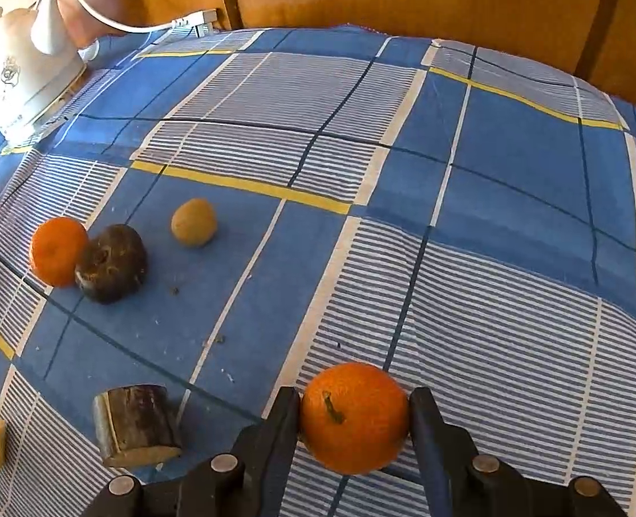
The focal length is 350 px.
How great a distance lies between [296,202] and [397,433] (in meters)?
0.126

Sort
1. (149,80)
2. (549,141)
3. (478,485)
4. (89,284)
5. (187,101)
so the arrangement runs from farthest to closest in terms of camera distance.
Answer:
(149,80) → (187,101) → (549,141) → (89,284) → (478,485)

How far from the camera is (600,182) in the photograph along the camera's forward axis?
172mm

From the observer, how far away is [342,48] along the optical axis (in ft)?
0.881

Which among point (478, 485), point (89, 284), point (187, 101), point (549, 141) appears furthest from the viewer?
point (187, 101)

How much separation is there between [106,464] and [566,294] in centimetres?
22.1

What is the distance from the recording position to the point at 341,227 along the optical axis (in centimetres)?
17.4

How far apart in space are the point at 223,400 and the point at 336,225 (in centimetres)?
9.9

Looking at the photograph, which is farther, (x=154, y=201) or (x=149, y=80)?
(x=149, y=80)

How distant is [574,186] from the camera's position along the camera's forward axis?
0.567ft

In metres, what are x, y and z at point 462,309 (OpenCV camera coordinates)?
(0.064, 0.022, 0.144)

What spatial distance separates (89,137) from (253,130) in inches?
6.77

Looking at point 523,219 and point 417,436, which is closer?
point 417,436

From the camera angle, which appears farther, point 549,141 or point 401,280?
point 549,141

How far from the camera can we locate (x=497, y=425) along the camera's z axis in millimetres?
116

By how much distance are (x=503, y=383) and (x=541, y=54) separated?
320 millimetres

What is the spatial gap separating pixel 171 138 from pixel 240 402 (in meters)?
0.192

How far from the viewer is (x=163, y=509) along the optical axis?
60 mm

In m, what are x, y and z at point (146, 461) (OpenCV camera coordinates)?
(-0.072, 0.079, 0.113)

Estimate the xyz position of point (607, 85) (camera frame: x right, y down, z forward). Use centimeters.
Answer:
(28.2, -19.1, 23.3)

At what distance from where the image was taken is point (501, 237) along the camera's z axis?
0.160 metres

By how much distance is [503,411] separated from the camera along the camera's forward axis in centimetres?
11.9

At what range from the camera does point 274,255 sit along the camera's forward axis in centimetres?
17.1
